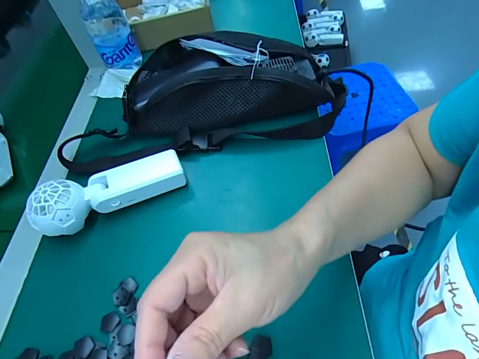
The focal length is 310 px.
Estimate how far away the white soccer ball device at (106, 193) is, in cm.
35.5
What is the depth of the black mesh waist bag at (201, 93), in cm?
41.5
